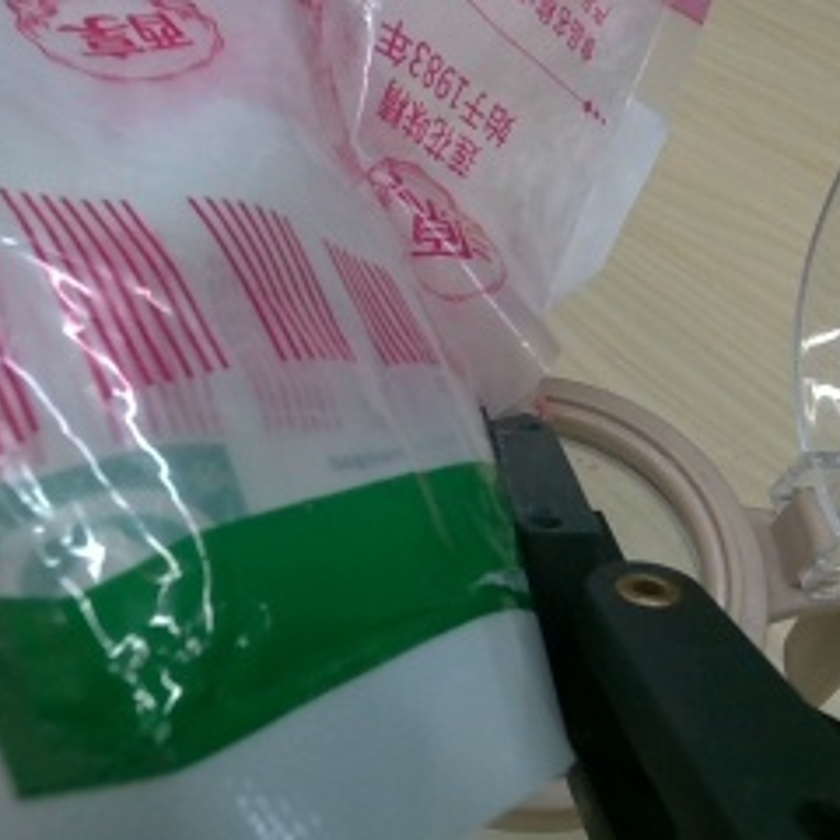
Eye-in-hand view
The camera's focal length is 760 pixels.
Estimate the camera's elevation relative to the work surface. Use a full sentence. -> The camera is 21.0 centimeters above the work surface.
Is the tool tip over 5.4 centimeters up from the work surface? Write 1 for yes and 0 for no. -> 1
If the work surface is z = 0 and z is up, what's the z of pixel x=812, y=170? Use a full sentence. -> Measured up from the work surface, pixel x=812, y=170 is at 0.0 centimeters.
